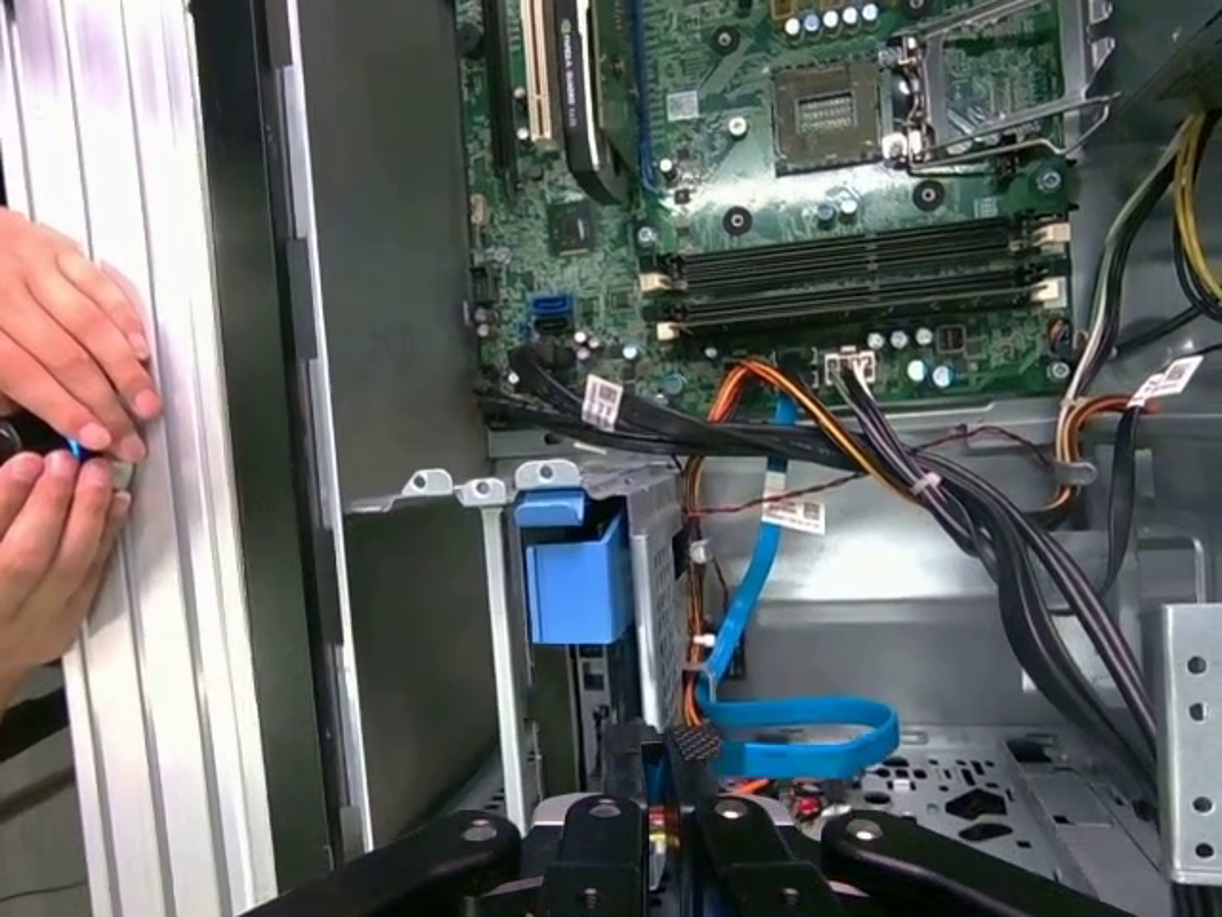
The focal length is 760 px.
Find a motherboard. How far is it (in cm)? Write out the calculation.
Location: (816, 186)
Endpoints: (470, 206), (1072, 206)
Size in pixels = 1072 - 470 = 602 px
Real size: about 24.7 cm
Distance from the camera = focal length * real size / size in pixels = 760 * 24.7 / 602 = 31.2 cm
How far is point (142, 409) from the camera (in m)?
0.41
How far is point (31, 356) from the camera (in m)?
0.38
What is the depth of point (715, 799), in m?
0.12
